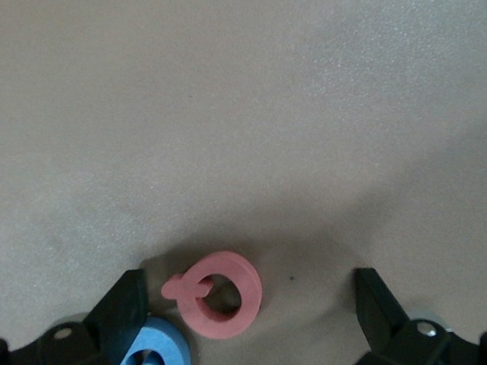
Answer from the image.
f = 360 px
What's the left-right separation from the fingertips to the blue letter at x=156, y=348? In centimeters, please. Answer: left by 3.6
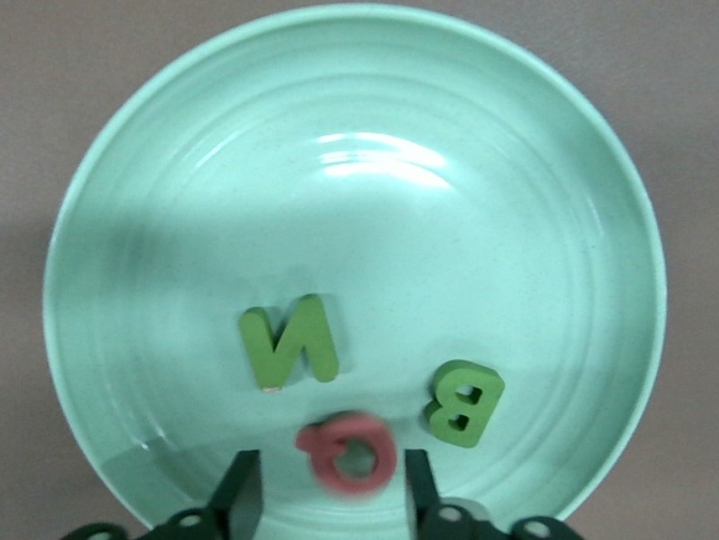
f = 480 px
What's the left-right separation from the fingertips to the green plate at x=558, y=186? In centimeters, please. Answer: right by 7.5
